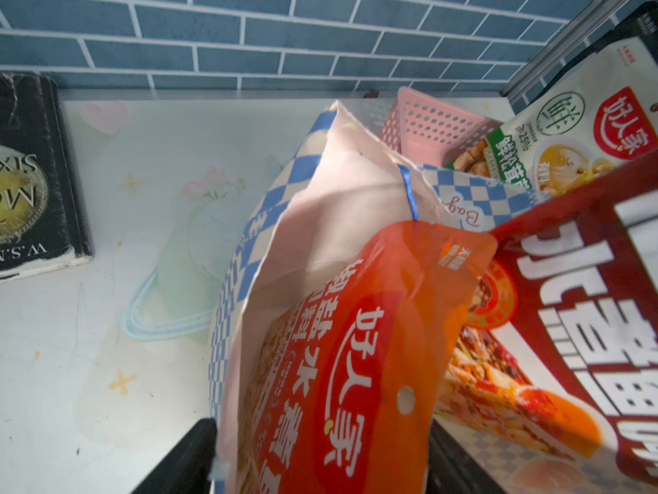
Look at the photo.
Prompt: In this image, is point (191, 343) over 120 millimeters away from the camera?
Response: Yes.

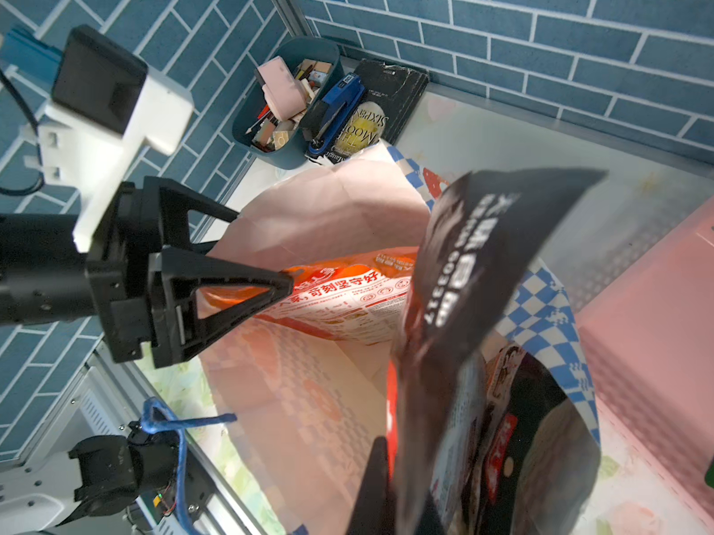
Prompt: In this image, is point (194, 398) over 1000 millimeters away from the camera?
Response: No.

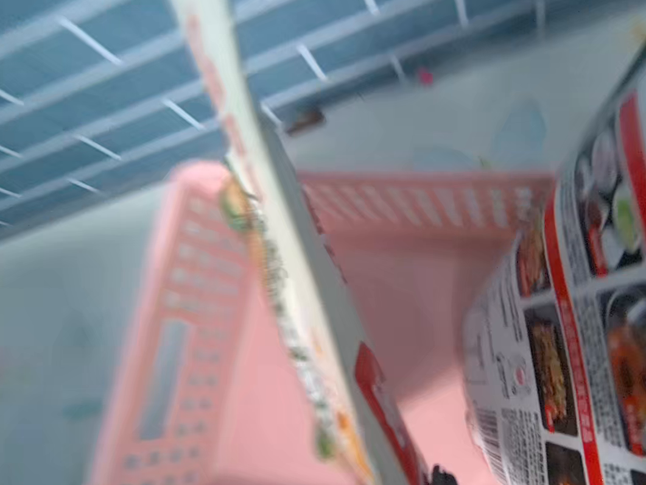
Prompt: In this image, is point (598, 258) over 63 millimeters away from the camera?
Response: Yes.

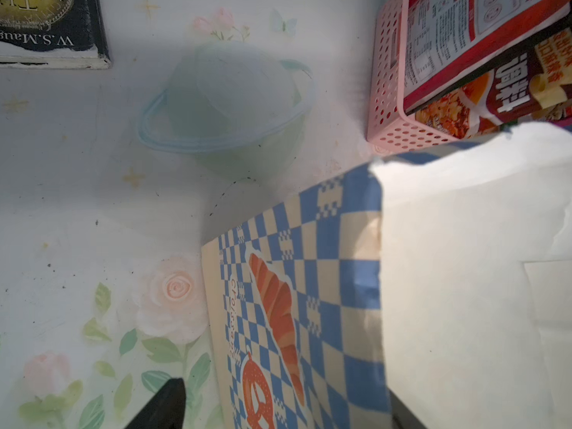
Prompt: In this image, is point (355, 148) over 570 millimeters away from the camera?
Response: No.

